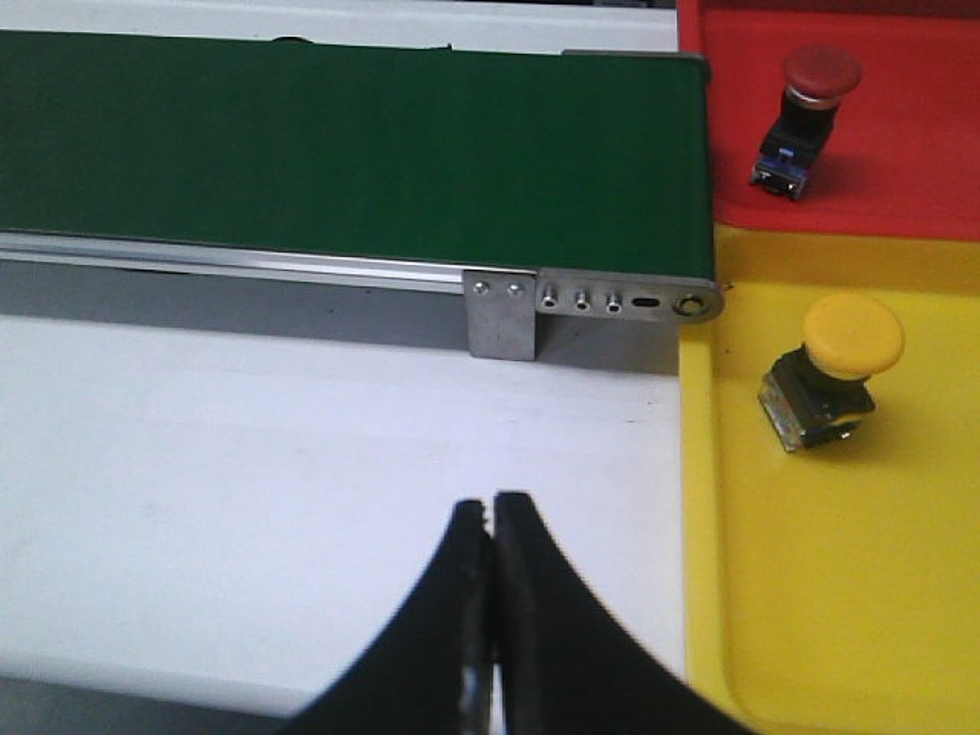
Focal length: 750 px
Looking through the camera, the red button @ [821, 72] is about 0.380 m away.
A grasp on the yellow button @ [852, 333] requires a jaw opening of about 0.036 m.
